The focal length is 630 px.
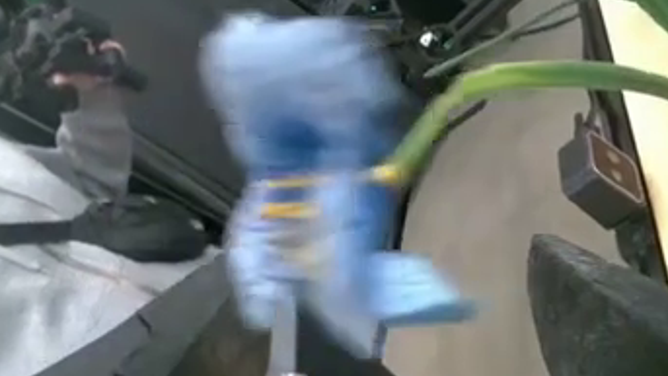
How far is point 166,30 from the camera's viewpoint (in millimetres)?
2290

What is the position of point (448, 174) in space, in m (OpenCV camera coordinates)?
(0.468, -0.059, 2.543)

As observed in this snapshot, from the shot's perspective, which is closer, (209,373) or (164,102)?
(209,373)

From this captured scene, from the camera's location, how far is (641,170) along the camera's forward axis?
1.352 feet

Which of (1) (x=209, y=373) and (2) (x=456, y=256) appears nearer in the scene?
(1) (x=209, y=373)

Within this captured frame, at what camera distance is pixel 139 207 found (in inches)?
27.83

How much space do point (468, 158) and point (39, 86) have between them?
74.55 inches

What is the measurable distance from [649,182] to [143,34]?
7.033 feet

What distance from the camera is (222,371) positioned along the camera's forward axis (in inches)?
3.05

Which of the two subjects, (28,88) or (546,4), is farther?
(28,88)

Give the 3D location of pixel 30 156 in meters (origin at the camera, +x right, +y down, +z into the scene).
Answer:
(-0.380, -0.040, 0.792)

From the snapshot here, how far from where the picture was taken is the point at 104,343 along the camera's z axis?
0.069 m

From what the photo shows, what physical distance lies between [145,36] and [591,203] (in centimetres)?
214.4

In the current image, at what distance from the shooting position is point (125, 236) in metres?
0.691

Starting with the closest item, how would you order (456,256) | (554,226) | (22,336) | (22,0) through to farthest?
(22,336)
(22,0)
(554,226)
(456,256)

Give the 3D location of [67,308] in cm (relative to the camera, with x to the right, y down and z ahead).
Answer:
(-28.1, 12.6, 67.6)

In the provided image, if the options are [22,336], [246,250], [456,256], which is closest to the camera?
[246,250]

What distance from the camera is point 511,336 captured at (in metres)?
1.665

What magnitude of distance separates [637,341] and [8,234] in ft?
2.470

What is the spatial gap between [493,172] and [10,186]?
1767mm

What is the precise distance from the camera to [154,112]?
228.7 centimetres

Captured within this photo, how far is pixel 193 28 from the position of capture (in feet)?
7.600
